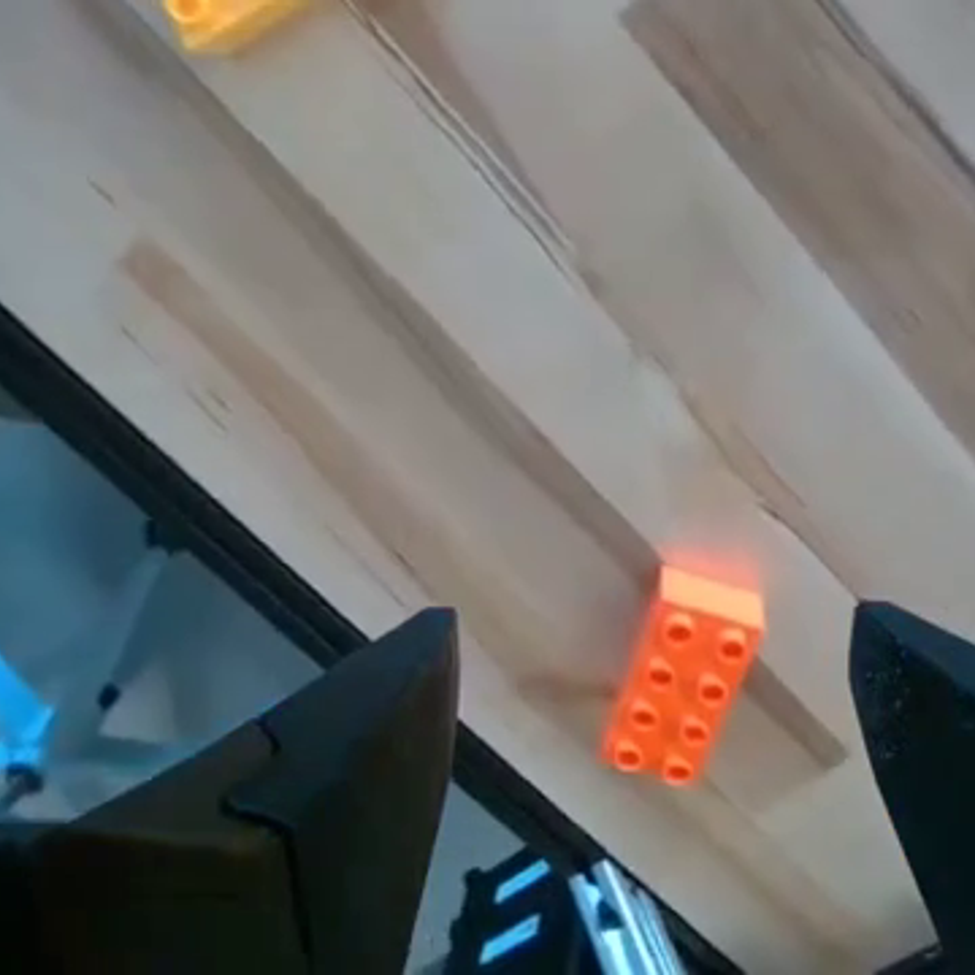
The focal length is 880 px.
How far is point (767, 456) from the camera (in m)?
0.259
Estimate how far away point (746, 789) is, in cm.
30.8
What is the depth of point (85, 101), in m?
0.235
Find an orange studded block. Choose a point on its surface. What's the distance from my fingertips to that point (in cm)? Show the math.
Where the fingertips would meet: at (665, 638), depth ≈ 10.9 cm
Orange studded block: at (700, 640), depth ≈ 25.9 cm
Ahead = object depth - fingertip depth = 25.9 - 10.9 = 15.0 cm
Right of the fingertips ≈ 2.5 cm
Down from the fingertips ≈ 2.6 cm
Straight-line distance = √(ahead² + right² + down²) = √(15.0² + 2.5² + 2.6²) = 15.4 cm
